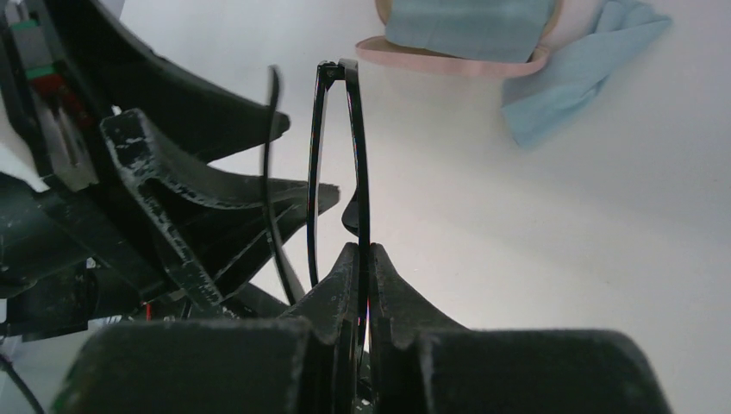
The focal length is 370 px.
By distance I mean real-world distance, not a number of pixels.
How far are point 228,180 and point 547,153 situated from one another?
251 millimetres

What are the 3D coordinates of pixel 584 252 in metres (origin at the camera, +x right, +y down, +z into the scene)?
(0.160, 0.033, 0.275)

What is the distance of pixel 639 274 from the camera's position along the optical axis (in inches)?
10.20

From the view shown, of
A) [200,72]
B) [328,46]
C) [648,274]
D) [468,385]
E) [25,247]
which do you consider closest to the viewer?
[468,385]

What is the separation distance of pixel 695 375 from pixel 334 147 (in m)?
0.33

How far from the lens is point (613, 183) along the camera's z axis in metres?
0.27

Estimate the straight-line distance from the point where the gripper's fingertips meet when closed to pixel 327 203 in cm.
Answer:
5.0

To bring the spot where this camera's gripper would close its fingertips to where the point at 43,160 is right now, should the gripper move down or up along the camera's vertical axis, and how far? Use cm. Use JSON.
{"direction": "up", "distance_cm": 2.9}

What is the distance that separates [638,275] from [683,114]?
117mm

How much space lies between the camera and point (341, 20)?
1.281 feet

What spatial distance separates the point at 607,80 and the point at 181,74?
290 millimetres

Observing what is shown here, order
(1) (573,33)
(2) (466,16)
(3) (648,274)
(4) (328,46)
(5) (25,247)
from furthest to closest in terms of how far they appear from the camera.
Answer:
1. (4) (328,46)
2. (2) (466,16)
3. (1) (573,33)
4. (3) (648,274)
5. (5) (25,247)

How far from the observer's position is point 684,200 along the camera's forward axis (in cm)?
25.2

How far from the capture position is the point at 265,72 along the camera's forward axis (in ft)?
1.41

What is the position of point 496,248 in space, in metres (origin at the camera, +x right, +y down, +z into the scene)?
(0.104, 0.034, 0.303)

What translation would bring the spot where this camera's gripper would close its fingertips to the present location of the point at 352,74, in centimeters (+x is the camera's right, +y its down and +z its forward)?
(-0.3, -5.9, -3.3)

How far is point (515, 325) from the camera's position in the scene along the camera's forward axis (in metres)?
0.29

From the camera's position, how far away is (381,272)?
108 millimetres

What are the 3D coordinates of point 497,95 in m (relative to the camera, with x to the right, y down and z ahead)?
(0.109, -0.095, 0.313)

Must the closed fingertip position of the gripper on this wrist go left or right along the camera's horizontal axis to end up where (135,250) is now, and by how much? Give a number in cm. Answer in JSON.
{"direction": "left", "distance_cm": 8.1}

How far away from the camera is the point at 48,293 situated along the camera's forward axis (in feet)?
1.18

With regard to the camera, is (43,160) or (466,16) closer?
(43,160)

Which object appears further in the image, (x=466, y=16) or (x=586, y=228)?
(x=466, y=16)

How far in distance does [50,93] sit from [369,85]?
293 mm

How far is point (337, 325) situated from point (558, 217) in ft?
0.86

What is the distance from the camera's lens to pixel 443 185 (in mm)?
327

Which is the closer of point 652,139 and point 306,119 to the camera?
point 652,139
